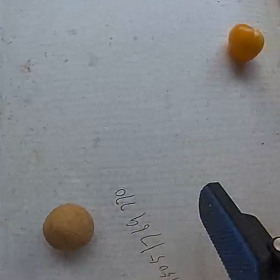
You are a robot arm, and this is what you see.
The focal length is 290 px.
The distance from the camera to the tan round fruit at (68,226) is 5.1 inches.
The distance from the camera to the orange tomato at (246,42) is 5.8 inches.
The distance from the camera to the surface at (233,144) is 6.3 inches.
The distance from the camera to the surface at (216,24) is 6.5 inches.
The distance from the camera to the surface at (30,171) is 5.9 inches.
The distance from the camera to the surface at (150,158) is 6.1 inches.
